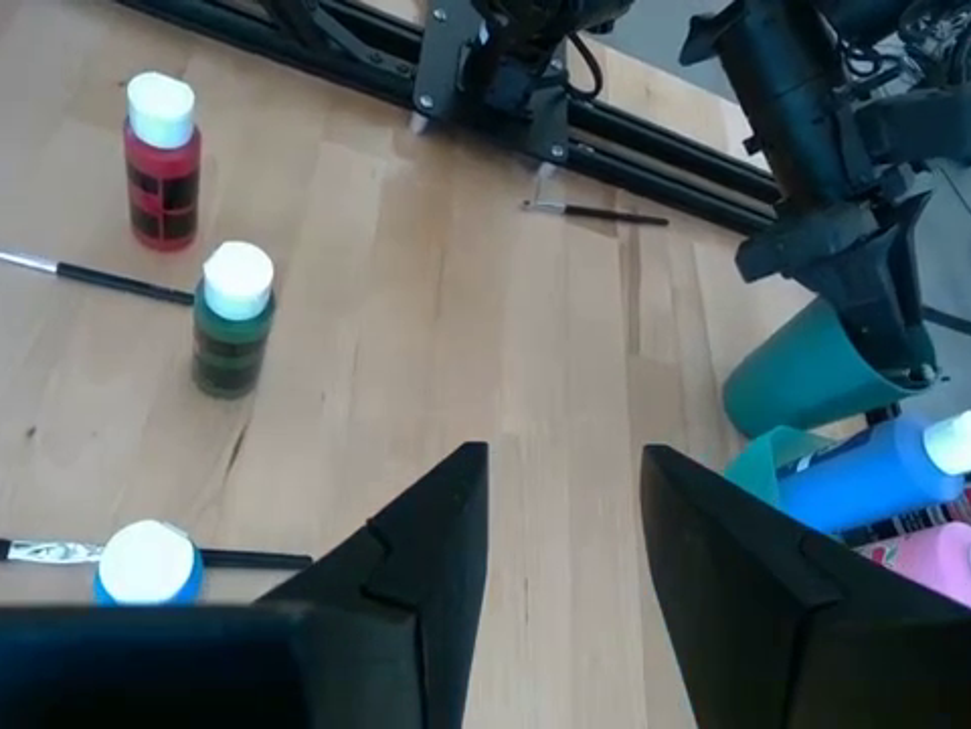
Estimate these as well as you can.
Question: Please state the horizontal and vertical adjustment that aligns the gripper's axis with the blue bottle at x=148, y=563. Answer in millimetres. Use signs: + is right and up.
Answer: -127, -79

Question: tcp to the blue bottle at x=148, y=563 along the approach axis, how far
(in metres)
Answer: 0.077

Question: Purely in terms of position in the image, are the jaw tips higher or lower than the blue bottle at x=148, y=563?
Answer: higher

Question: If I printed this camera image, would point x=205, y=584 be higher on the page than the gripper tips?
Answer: no

